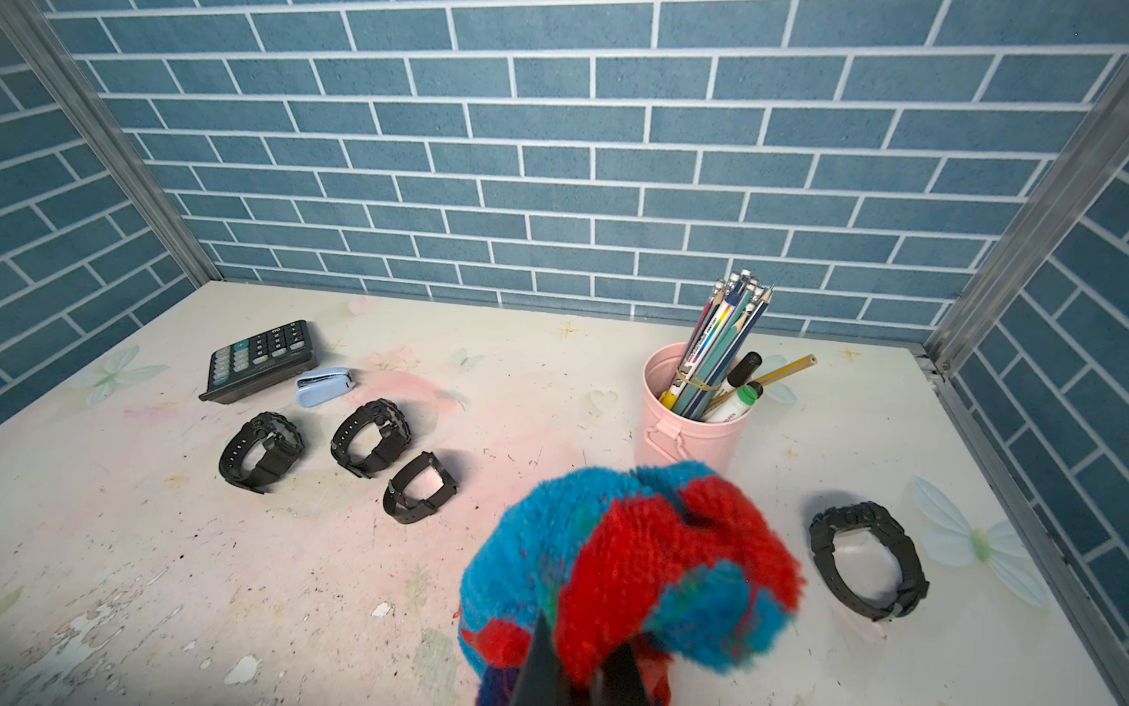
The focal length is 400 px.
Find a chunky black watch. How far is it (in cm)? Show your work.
Position in the image: (864, 516)
Edges: (823, 578), (913, 544)
Size in pixels = sqrt((913 - 823)**2 + (578 - 544)**2) = 96 px
Physical size ~ 8.2 cm
Depth = focal length * physical size / size in pixels = 400 * 8.2 / 96 = 34.2 cm
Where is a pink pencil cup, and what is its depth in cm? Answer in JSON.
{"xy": [676, 439], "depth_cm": 32.6}
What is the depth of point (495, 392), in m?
0.502
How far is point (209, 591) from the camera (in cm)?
34.4
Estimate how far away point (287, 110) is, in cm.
52.3
